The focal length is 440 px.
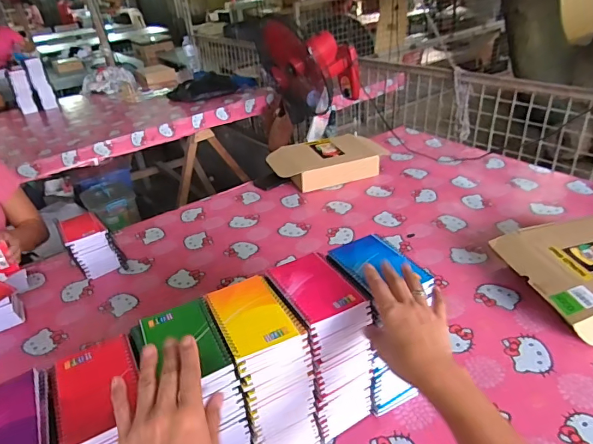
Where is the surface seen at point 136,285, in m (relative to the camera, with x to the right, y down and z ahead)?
(-0.392, 0.157, 1.062)

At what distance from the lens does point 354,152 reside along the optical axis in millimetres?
1450

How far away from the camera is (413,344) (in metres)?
0.45

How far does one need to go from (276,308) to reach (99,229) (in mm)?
725

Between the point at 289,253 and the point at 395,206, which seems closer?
the point at 289,253

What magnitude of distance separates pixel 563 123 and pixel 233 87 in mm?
1909

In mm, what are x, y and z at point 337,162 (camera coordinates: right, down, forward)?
(134, -194, 1424)

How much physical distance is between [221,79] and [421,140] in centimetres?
148.5

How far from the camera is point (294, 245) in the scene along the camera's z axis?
1.14 meters

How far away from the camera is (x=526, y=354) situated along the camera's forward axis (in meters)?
0.77

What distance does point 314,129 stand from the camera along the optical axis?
2.26 meters

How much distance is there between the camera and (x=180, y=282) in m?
1.04

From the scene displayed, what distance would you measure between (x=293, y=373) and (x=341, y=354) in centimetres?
7.6

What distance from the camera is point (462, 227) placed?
1.15 m

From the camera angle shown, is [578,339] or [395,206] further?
[395,206]

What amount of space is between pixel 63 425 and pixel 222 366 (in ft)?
0.54

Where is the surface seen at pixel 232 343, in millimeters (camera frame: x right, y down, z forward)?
(-75, 141, 502)

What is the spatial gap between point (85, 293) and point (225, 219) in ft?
1.41

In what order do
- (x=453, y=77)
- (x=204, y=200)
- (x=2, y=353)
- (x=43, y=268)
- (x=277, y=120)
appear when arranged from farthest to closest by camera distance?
(x=277, y=120), (x=453, y=77), (x=204, y=200), (x=43, y=268), (x=2, y=353)

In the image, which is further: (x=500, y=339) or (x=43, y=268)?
(x=43, y=268)

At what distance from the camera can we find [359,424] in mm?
685

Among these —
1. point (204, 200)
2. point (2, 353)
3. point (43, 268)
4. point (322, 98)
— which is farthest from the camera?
point (322, 98)

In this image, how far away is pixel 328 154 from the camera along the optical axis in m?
1.45
